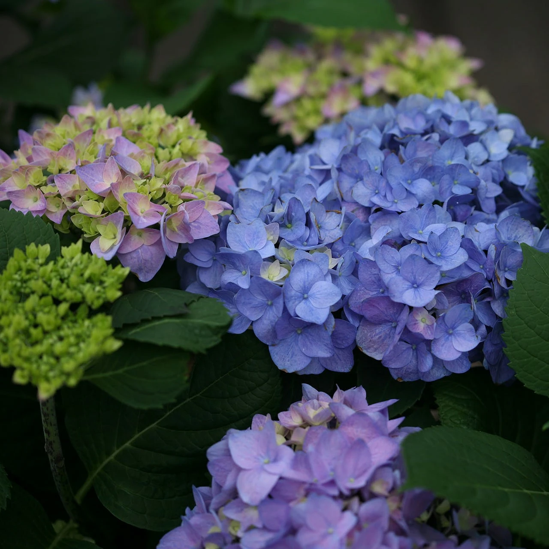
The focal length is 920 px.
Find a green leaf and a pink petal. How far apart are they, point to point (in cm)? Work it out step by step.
Green leaf: at (168, 435), depth ≈ 45.0 cm
Pink petal: at (144, 259), depth ≈ 43.4 cm
Difference in the image plane ≈ 8.7 cm
Depth difference = 45.0 − 43.4 = 1.6 cm
Distance = √(difference in the image plane² + depth difference²) = √(8.7² + 1.6²) = 8.8 cm
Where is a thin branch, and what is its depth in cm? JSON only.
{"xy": [56, 456], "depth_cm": 44.0}
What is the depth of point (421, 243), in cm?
44.6
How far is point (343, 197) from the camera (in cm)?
48.1
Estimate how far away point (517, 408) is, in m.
0.474
